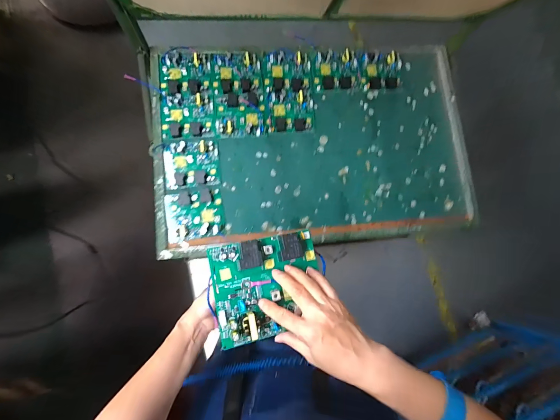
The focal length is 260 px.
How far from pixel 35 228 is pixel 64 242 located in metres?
0.099

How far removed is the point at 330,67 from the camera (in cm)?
73.2

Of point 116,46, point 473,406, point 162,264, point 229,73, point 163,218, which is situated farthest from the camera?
point 116,46

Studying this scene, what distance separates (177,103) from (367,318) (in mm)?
1039

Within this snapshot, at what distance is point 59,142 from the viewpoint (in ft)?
3.938

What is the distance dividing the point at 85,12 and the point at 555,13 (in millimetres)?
2355

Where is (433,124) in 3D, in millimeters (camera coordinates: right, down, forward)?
(441, -245, 761)

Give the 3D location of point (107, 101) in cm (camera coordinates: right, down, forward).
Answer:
(-84.2, -53.0, 129.5)

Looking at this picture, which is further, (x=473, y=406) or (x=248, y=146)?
(x=248, y=146)

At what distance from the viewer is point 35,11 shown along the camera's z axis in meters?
1.129

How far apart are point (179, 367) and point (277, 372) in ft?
0.491

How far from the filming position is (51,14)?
1.098 metres

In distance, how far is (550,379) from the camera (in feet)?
2.428

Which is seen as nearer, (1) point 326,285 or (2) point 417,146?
(1) point 326,285

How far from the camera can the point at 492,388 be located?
797 millimetres

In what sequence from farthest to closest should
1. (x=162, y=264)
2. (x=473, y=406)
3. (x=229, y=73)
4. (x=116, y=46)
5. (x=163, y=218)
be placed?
(x=116, y=46) > (x=162, y=264) > (x=229, y=73) > (x=163, y=218) > (x=473, y=406)

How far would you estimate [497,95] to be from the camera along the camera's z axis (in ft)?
5.981

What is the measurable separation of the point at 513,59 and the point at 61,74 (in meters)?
2.533

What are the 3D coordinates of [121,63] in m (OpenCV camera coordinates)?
(-0.760, -0.704, 1.275)

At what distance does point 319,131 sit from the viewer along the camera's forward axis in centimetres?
71.4

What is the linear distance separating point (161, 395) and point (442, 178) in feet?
2.600

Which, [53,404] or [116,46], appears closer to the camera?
[53,404]

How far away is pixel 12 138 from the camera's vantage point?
3.716 feet
